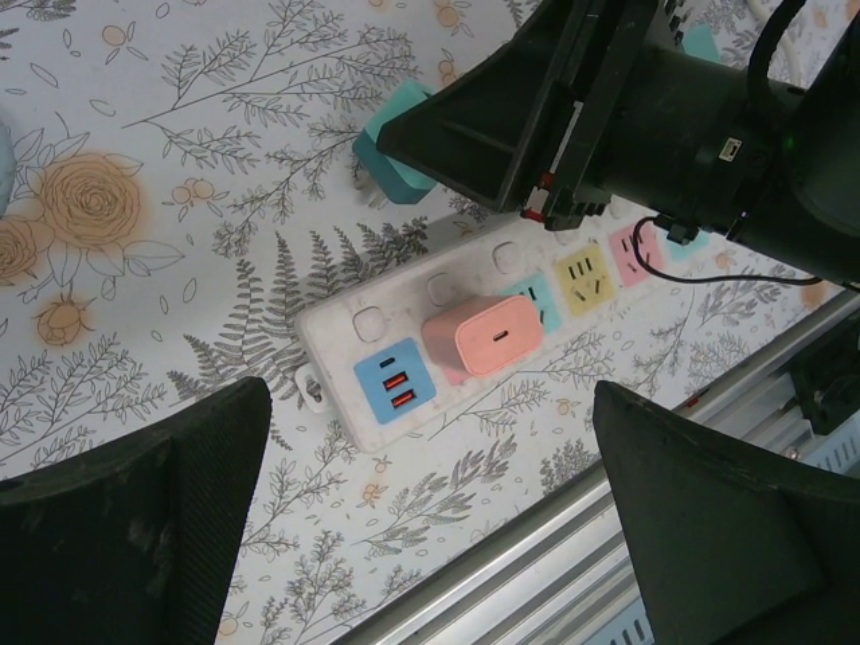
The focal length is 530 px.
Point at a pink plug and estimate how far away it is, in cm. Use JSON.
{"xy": [487, 336], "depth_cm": 23.3}
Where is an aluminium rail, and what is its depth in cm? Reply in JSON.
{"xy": [565, 538], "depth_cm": 34.0}
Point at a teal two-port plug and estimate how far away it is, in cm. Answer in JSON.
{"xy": [393, 179], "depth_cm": 26.9}
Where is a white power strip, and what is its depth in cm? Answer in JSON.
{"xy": [403, 352], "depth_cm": 26.4}
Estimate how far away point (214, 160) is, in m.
0.259
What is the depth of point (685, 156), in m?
0.182
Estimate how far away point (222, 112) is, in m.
0.259
